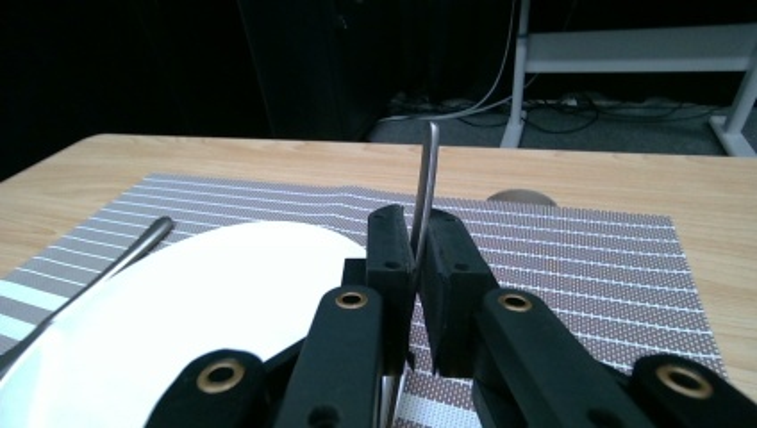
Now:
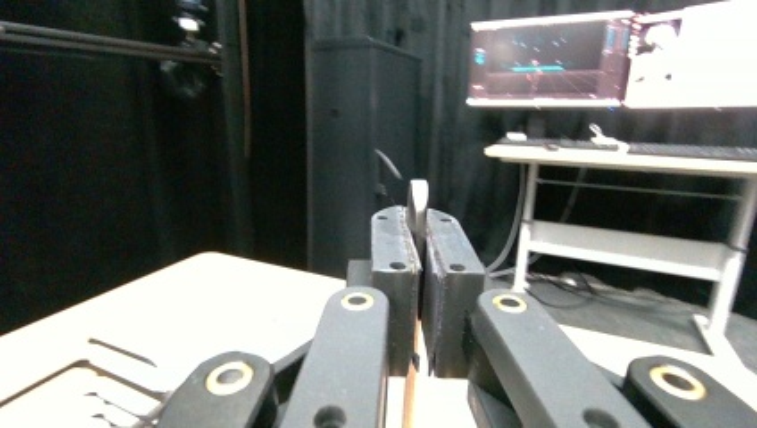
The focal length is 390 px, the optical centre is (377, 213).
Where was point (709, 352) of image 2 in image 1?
[724, 153]
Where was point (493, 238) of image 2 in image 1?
[483, 65]
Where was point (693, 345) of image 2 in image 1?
[708, 148]
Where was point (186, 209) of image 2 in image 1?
[104, 90]
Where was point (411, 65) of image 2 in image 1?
out of view
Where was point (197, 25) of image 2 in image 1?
out of view
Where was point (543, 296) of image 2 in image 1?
[541, 123]
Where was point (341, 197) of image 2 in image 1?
[294, 42]
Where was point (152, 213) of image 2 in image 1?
[59, 101]
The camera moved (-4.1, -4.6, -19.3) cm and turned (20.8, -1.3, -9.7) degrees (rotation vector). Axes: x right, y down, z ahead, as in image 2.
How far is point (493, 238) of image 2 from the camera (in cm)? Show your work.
Same point in image 1: (483, 65)
Lens distortion: small
Without the rotation = (483, 65) rotated by (-20.8, 1.3, 9.7) degrees = (497, 231)
Disparity in y = 231 − 238 = -7 px, too small to triangulate
Depth ≈ 203.0 cm
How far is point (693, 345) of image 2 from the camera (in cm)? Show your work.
Same point in image 1: (708, 148)
Lens distortion: small
Without the rotation = (708, 148) rotated by (-20.8, 1.3, 9.7) degrees = (729, 352)
Disparity in x = 729 − 693 = 36 px
Pixels from centre = 729 − 377 = 352 px
Depth = (focal length × move right − pixels from centre × move ahead) / disparity = (390 × (-4.1) − 352 × (-19.3)) / 36 = (-1599 − (-6793.6)) / 36 = 5194.6 / 36 = 144.3 cm
